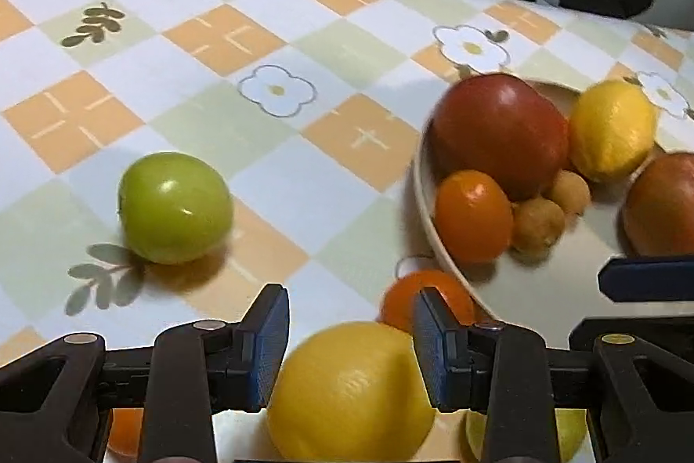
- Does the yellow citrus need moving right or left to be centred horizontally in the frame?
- Left.
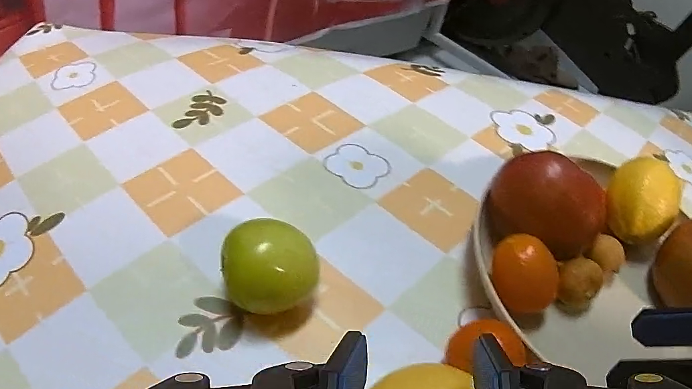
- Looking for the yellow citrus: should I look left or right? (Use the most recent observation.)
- Right.
